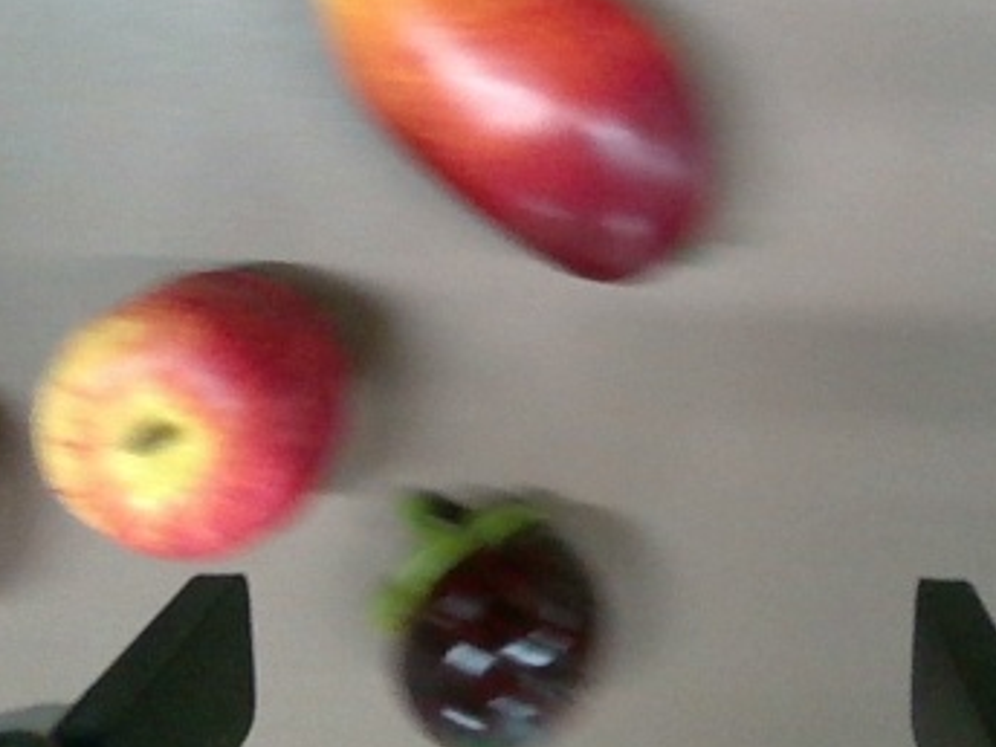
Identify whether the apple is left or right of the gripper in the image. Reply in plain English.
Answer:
Easy: left.
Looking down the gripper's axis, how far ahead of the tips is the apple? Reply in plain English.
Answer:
It's 100 mm.
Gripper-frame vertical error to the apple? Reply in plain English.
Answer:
Jog 8 mm up.
